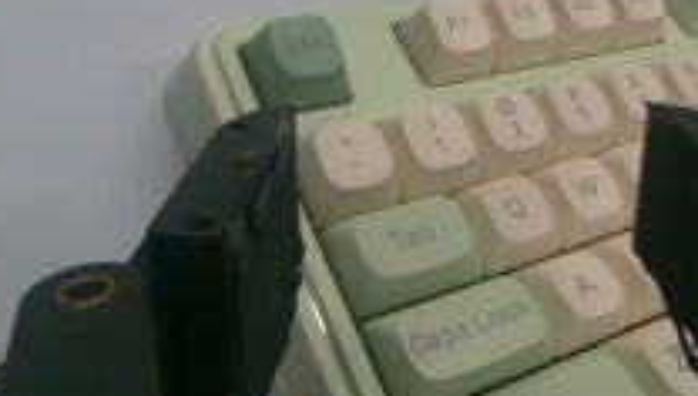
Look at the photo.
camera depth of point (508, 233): 13.3 centimetres
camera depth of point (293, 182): 9.8 centimetres
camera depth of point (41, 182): 15.7 centimetres
